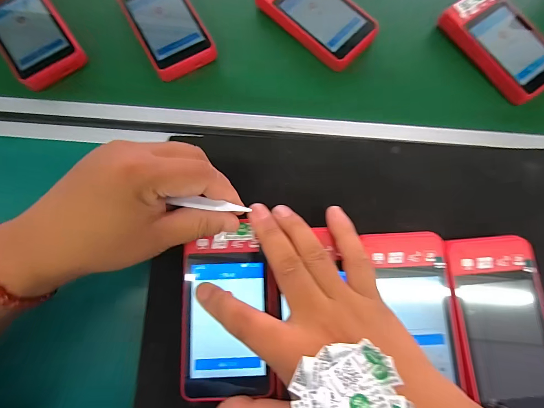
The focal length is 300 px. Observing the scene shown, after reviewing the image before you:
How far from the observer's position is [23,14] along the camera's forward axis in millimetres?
291

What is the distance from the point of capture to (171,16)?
296 millimetres

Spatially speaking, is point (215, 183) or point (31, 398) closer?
point (215, 183)

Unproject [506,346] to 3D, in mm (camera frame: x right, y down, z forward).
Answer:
(167, 101, 219)

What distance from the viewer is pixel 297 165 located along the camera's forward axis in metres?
0.248

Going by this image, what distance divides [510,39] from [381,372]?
13.33 inches

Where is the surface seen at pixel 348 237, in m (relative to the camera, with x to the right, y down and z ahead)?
(0.053, 0.023, 0.209)

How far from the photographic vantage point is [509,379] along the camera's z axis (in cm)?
21.3

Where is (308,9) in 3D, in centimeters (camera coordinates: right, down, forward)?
(3.7, -19.5, 29.7)

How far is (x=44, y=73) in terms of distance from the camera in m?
0.278

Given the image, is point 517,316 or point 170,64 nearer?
point 517,316

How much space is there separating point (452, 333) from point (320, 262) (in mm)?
107

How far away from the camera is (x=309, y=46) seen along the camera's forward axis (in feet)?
0.969

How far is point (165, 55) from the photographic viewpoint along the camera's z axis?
288 mm

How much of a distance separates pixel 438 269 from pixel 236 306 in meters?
0.144

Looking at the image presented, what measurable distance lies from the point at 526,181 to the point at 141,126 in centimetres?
34.0

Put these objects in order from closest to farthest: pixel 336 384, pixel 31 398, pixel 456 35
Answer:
1. pixel 336 384
2. pixel 31 398
3. pixel 456 35

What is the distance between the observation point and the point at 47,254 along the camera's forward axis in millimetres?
168

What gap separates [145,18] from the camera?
0.965ft

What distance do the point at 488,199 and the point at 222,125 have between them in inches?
9.47

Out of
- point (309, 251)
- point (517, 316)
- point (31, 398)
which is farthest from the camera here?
point (31, 398)

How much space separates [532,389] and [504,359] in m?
0.021
